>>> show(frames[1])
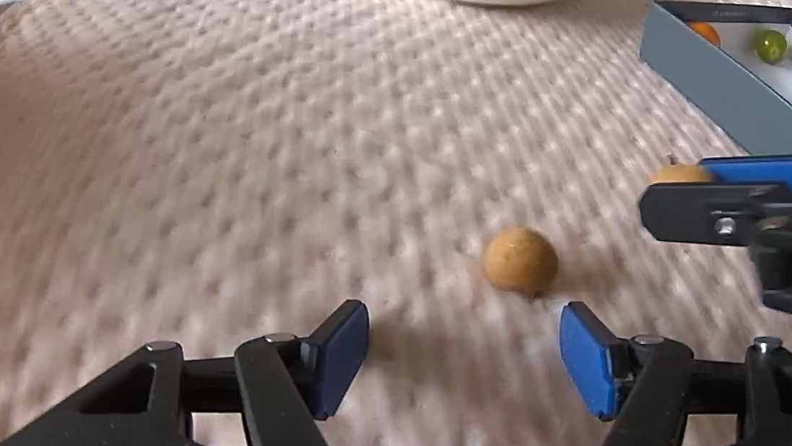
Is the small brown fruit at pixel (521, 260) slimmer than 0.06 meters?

yes

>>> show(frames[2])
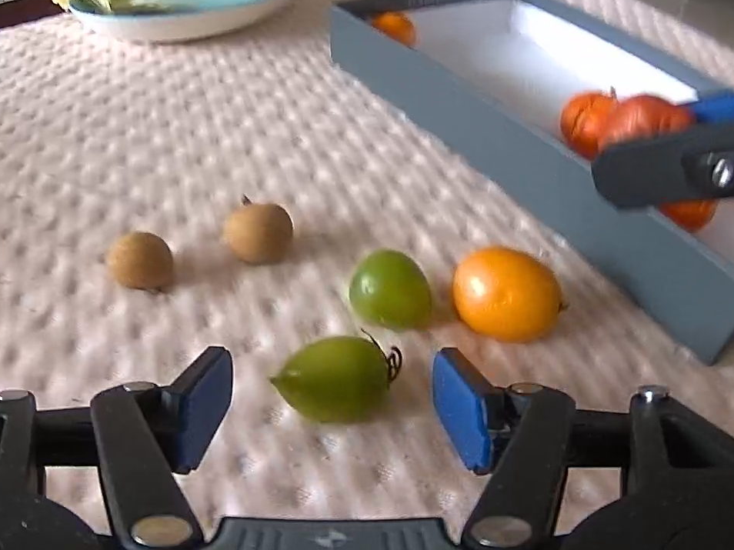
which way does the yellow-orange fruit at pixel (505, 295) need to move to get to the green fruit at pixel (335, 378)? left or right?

left

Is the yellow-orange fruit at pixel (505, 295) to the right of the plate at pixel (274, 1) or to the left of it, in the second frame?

right

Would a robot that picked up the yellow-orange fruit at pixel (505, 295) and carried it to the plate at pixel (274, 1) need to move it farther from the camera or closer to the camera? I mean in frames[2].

farther

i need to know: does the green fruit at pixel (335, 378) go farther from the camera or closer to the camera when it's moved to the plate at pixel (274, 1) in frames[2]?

farther

